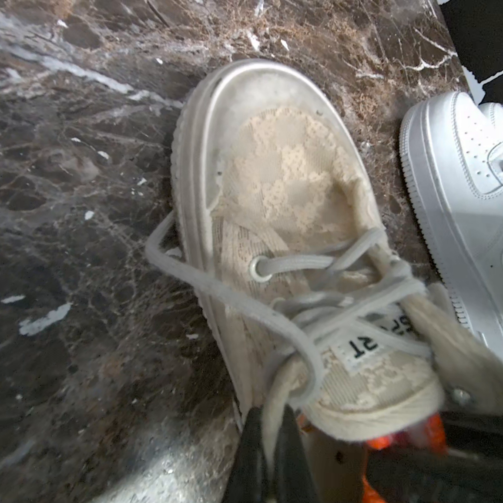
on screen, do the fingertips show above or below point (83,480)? Above.
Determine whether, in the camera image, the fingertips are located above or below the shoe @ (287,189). Below.
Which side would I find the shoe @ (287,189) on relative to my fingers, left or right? Right.
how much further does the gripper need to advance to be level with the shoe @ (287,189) 6.6 centimeters.
